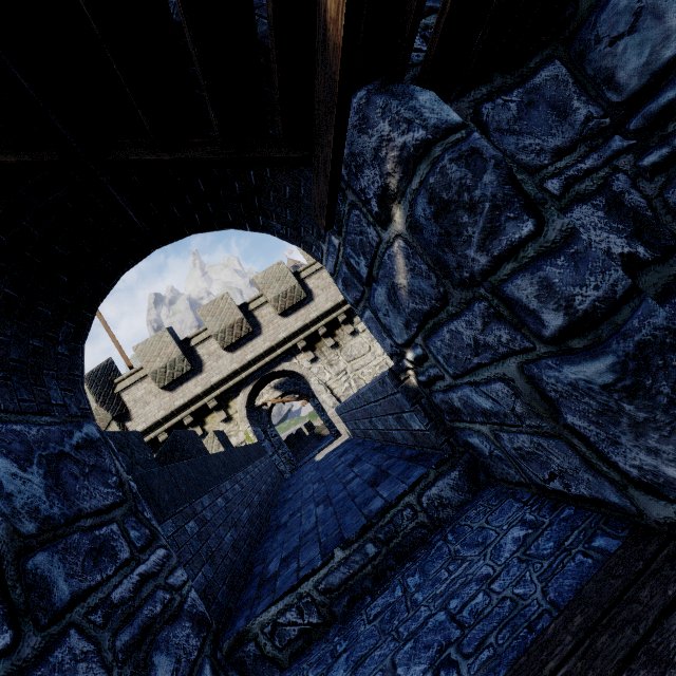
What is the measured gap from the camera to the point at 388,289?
2.81 meters

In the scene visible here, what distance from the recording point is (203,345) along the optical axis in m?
12.9

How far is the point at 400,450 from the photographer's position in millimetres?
4820

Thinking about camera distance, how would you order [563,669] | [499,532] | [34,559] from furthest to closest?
[499,532] → [34,559] → [563,669]

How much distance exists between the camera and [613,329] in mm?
1506

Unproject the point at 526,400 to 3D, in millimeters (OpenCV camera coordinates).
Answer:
(1157, 386, 2074)

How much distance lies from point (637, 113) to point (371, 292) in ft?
6.82

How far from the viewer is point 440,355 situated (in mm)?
2686

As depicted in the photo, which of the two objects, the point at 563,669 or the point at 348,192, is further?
the point at 348,192

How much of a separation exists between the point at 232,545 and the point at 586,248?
5.02 meters

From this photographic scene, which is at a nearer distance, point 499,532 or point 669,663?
point 669,663

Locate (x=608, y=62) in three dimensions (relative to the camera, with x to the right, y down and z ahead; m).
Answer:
(1.64, -1.67, 2.05)

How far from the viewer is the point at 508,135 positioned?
2.06 m

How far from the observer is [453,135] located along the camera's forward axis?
1708 millimetres

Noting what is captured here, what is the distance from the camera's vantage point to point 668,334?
1524mm

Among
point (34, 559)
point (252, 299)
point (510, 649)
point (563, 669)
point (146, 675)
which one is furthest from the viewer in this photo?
point (252, 299)

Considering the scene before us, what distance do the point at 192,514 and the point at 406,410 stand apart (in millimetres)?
2800

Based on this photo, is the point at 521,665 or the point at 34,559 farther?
the point at 34,559

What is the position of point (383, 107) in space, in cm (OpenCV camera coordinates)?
(24, -121, 178)

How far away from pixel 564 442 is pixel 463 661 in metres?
1.34

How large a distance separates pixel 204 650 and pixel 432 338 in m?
3.03

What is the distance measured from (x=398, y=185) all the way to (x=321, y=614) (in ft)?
11.4

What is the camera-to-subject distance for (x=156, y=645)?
2.26 metres
